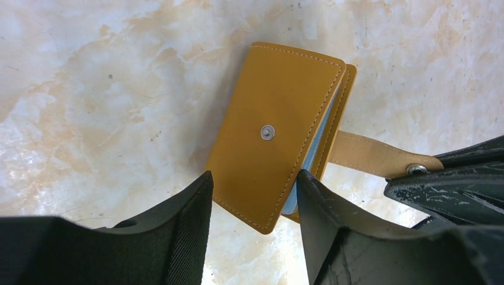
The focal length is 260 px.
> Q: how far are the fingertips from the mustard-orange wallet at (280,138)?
1.0 in
